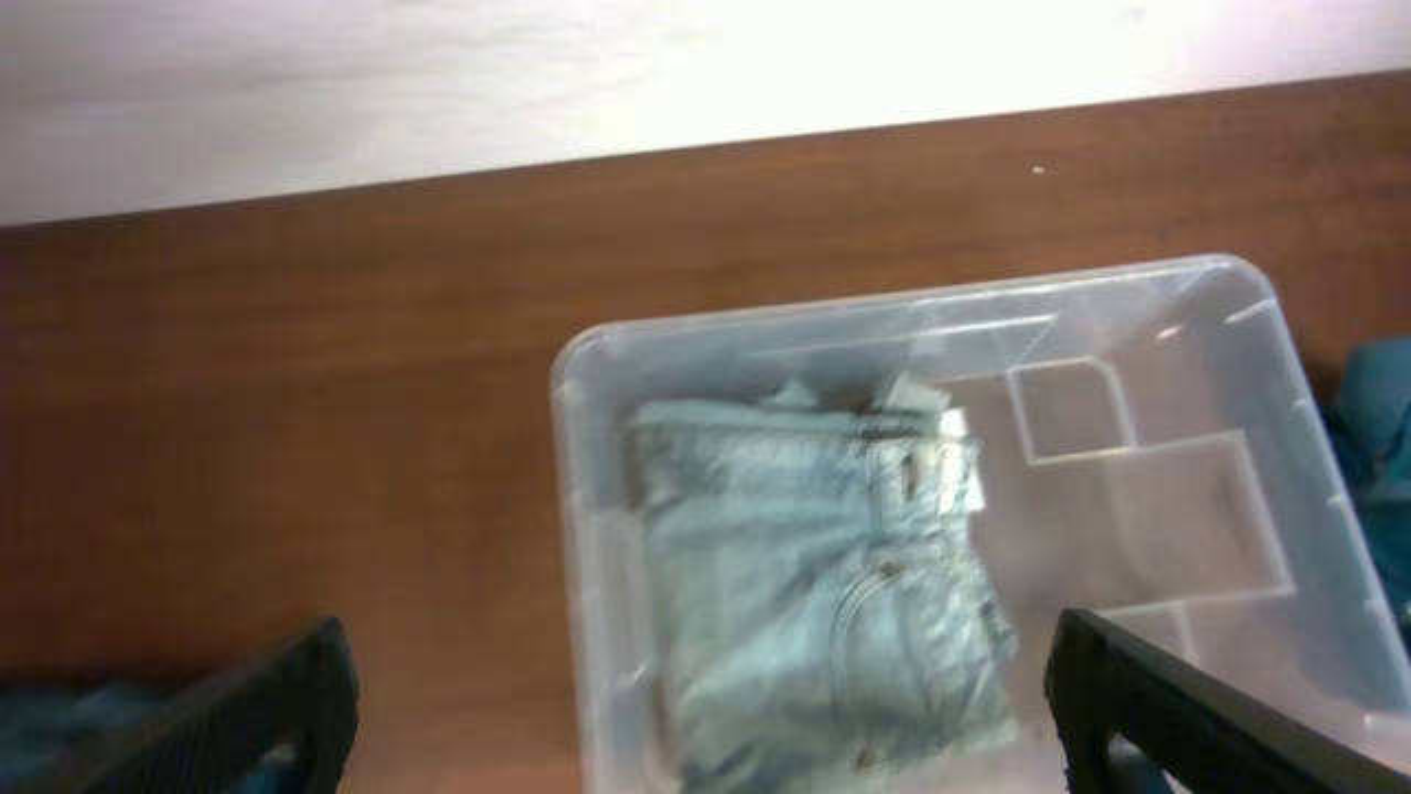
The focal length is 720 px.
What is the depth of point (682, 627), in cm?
41.9
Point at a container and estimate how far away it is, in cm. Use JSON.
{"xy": [1169, 519], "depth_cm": 49.1}
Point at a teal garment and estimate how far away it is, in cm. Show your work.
Pixel: (834, 638)
Edges: (653, 607), (981, 565)
Size in the image = sqrt((981 - 653)^2 + (607 - 565)^2) = 331 px
Physical size ≈ 20.7 cm
Depth = focal length * physical size / size in the image = 720 * 20.7 / 331 = 45.0 cm
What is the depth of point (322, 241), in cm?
54.9
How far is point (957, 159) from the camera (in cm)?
56.6
